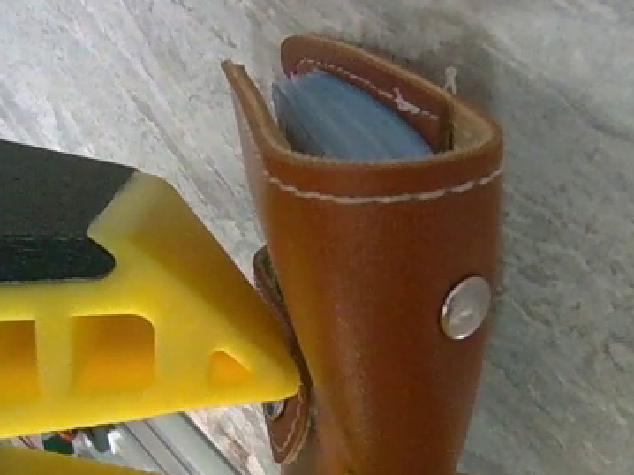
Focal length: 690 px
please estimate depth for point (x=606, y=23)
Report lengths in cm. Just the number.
7.8

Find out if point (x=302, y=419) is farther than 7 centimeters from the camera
Yes

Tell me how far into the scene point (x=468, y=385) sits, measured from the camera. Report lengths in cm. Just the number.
7.1

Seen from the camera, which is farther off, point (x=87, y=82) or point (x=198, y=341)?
point (x=87, y=82)

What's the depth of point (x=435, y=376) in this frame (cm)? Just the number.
6.8

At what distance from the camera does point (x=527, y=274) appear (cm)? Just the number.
10.3

